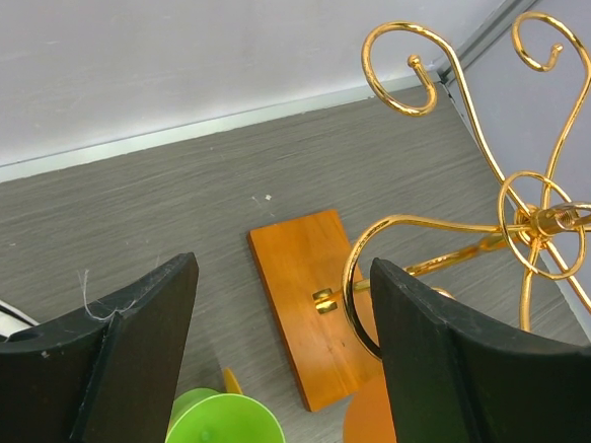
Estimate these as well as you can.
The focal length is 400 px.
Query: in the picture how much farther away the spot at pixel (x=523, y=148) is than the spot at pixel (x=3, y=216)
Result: about 26.8 cm
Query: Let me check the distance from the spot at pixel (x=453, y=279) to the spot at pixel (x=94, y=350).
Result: about 56.1 cm
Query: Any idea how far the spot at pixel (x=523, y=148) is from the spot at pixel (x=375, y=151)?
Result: about 27.9 cm
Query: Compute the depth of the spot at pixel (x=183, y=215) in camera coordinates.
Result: about 46.8 cm
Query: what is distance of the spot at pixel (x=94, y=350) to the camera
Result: about 7.1 cm
